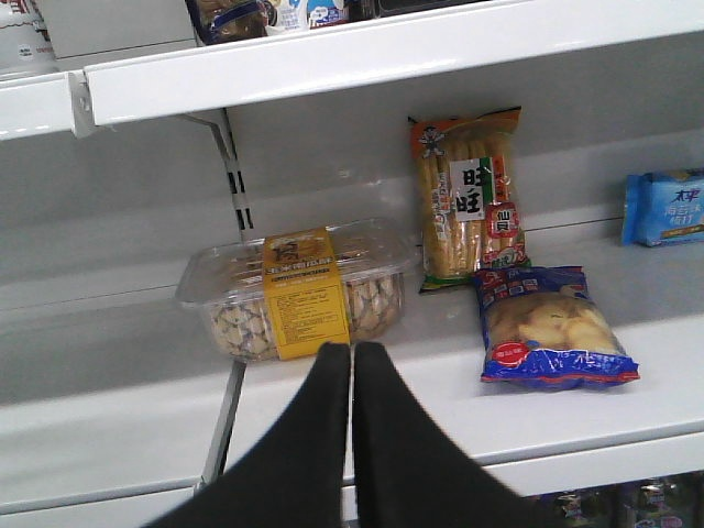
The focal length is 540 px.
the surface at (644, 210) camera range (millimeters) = 643
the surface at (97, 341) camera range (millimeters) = 655
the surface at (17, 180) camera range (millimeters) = 664
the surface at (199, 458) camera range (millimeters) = 436
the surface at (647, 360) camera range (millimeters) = 460
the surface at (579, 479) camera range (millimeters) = 386
